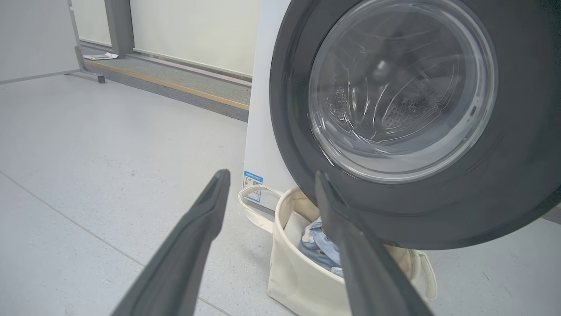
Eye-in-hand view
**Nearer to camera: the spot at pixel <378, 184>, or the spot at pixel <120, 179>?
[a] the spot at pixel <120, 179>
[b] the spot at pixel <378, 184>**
b

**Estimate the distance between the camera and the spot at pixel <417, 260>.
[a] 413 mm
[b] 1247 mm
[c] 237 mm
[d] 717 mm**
a

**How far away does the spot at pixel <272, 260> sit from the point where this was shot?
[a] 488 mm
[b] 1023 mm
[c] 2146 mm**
a

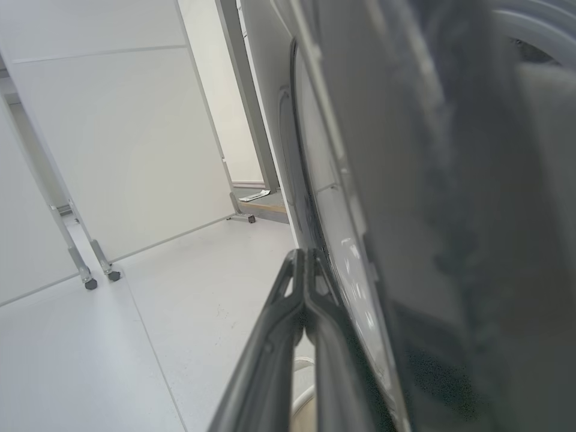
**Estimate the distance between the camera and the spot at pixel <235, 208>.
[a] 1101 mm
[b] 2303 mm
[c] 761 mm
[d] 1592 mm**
b

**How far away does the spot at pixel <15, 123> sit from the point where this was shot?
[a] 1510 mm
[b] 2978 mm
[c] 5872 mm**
a

